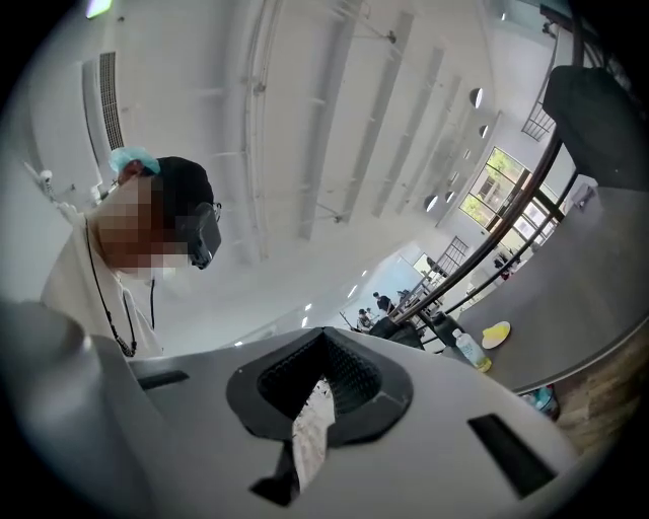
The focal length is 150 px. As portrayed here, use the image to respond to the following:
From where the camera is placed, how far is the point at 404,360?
66mm

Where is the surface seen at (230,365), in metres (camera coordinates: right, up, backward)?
(-0.048, -0.056, -0.062)

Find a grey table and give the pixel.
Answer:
[597,295]

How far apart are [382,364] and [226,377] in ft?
0.25

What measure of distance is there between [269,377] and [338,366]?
0.05m

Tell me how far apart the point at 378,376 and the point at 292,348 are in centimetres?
5.1

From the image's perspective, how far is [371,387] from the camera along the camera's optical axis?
63 mm

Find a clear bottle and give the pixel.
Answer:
(467, 349)

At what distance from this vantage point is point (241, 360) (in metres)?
0.07

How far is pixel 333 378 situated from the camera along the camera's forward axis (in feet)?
0.31

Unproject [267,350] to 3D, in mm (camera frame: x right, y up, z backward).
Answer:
(-34, -55, -80)

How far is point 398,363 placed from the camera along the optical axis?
0.06 m

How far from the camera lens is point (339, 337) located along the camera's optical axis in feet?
0.32

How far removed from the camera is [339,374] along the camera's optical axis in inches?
3.50

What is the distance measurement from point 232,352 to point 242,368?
0.057ft

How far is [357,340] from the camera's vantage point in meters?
0.09
